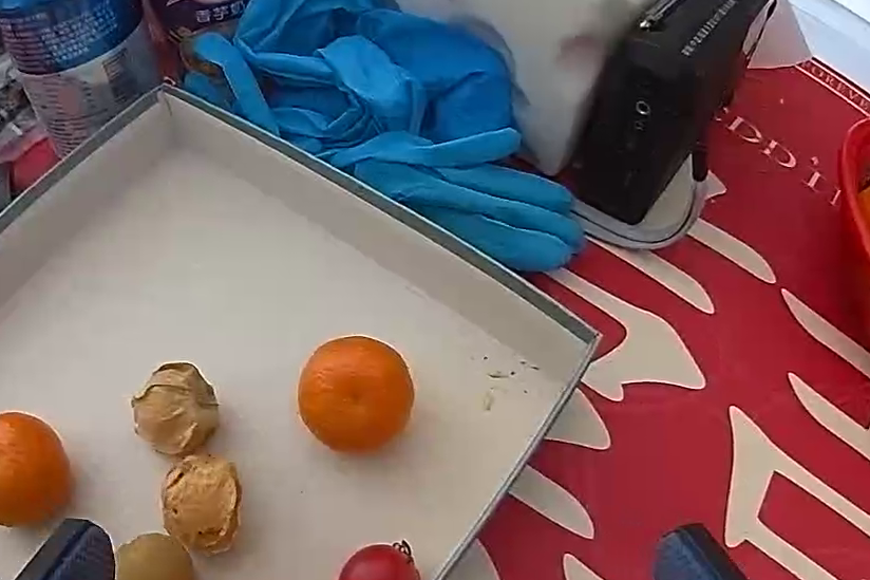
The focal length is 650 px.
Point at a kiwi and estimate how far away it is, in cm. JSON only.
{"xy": [153, 566], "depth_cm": 17.0}
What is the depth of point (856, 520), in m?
0.193
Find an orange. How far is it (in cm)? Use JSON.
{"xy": [353, 385], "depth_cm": 18.9}
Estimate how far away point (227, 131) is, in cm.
24.8
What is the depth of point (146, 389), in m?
0.192
